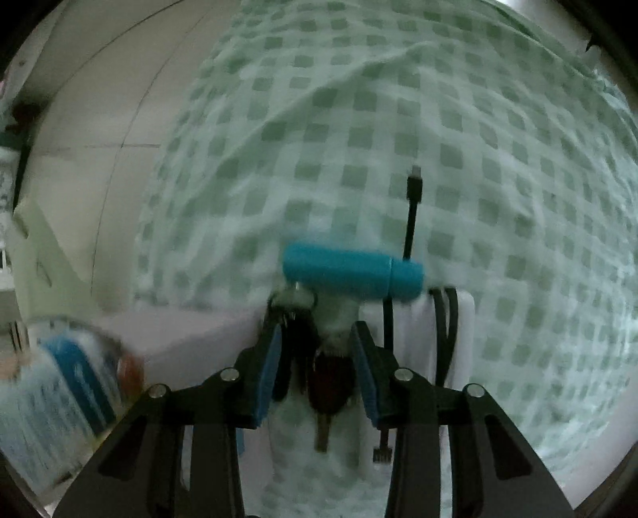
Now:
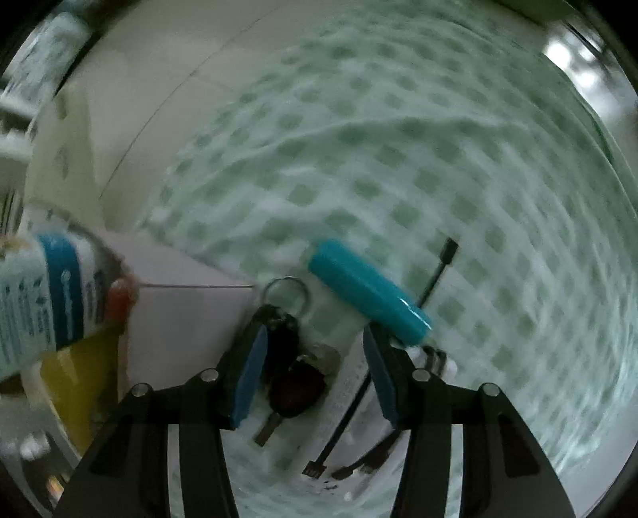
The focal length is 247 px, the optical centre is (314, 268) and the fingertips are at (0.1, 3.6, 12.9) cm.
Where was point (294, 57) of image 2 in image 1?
[198, 89]
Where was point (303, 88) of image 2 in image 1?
[217, 111]
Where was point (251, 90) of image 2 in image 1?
[175, 136]
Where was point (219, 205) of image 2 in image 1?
[188, 248]
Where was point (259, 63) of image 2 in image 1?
[173, 110]
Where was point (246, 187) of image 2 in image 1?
[204, 222]
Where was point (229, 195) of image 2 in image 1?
[193, 236]
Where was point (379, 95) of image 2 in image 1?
[284, 84]
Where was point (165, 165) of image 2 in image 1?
[133, 236]
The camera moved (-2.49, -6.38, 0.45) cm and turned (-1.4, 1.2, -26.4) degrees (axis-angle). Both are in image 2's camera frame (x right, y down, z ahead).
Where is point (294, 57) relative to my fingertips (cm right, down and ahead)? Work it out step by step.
Match in image 1: (198, 89)
Lens distortion: too large to triangulate
Estimated depth ≈ 16.3 cm
Right of the camera ≈ -1.9 cm
Down from the camera ≈ -19.3 cm
Offset = (right, down, depth) − fingertips = (-1.9, -19.3, 16.3) − (0.1, 3.6, 12.9) = (-2.0, -22.9, 3.4) cm
Between the fingers? no
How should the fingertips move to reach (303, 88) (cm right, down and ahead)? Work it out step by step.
Match in image 1: (217, 111)
Lens distortion: too large to triangulate
Estimated depth ≈ 15.7 cm
Right of the camera ≈ -0.9 cm
Down from the camera ≈ -14.3 cm
Offset = (right, down, depth) − fingertips = (-0.9, -14.3, 15.7) − (0.1, 3.6, 12.9) = (-1.0, -17.9, 2.8) cm
Between the fingers? no
